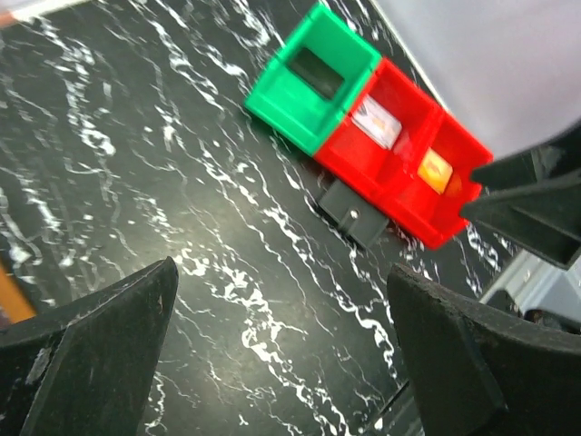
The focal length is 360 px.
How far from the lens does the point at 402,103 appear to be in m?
0.568

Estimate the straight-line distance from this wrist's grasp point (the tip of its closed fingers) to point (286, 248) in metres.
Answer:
0.353

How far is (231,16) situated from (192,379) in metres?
0.518

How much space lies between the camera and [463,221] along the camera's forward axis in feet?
1.707

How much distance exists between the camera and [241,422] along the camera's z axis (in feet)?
1.439

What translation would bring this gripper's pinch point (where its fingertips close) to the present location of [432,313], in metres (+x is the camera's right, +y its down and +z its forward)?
(0.044, 0.008, -0.048)

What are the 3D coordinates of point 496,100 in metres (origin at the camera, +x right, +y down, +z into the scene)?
(0.380, -0.215, 0.631)

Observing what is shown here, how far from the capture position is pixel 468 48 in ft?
2.020

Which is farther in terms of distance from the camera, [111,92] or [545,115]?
[545,115]

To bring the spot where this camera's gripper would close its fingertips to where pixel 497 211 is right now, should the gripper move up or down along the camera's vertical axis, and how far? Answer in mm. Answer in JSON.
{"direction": "up", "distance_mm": 26}

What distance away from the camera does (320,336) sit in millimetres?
494

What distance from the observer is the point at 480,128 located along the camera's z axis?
682mm

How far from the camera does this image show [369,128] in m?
0.580

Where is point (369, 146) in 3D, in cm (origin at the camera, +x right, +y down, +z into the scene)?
(14.0, -12.0, 57.9)

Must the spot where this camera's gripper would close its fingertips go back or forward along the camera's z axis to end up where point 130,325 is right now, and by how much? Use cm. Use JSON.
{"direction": "back", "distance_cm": 4.4}

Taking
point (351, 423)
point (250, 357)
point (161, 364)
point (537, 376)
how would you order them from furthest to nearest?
point (351, 423), point (250, 357), point (161, 364), point (537, 376)

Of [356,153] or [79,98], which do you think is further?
[356,153]

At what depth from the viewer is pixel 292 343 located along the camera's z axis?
0.479m

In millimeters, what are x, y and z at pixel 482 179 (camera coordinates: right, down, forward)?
(197, -41, 351)

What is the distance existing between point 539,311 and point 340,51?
47.4 centimetres

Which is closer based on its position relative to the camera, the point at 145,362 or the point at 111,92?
the point at 145,362

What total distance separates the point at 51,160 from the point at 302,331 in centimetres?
38.3

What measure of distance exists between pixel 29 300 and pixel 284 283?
30.0 centimetres

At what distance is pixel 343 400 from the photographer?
0.488 metres

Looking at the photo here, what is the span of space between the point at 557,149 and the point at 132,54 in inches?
19.87

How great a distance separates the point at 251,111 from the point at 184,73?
0.110m

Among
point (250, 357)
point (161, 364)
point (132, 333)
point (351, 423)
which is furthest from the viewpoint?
point (351, 423)
